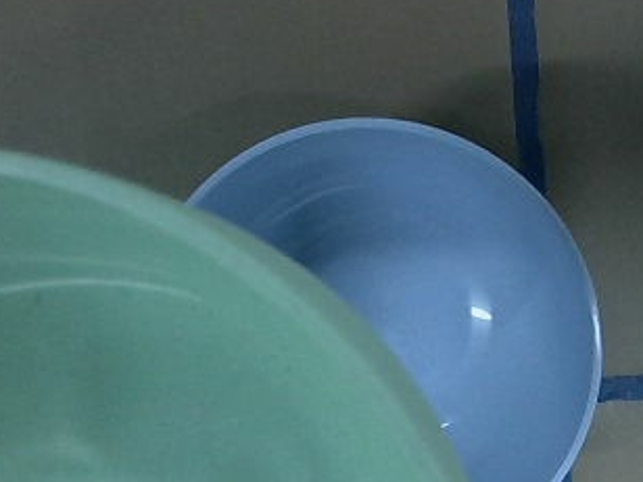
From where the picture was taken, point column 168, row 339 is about 18.7 centimeters away.
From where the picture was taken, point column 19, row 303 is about 18.6 centimeters away.
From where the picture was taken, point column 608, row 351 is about 33.8 centimeters away.
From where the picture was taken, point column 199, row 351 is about 18.7 centimeters away.
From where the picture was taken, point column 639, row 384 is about 33.8 centimeters away.
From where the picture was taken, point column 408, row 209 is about 33.4 centimeters away.
